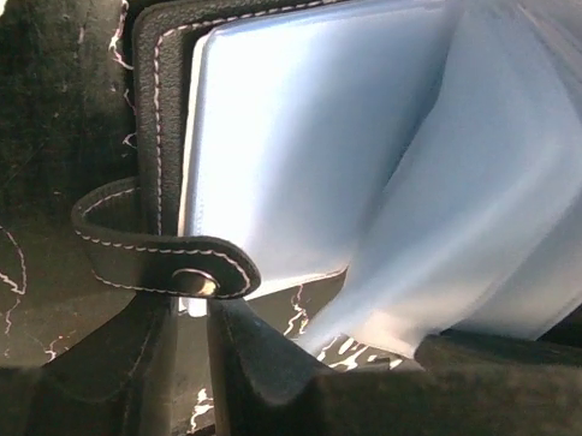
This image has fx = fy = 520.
Between pixel 130,413 and pixel 94,239, the one that lies farther from the camera is pixel 94,239.
The distance separating pixel 491,138 and pixel 94,239 is roughly 0.09 m.
The depth of pixel 390,185 is 0.15 m.
Along the camera's viewing axis, pixel 475,11 is 0.12 m out.
The picture puts pixel 487,258 at a depth of 0.13 m.
Seen from the camera, pixel 491,138 lies at a depth of 0.12 m.
Pixel 440,33 and pixel 390,185 are 0.04 m apart.
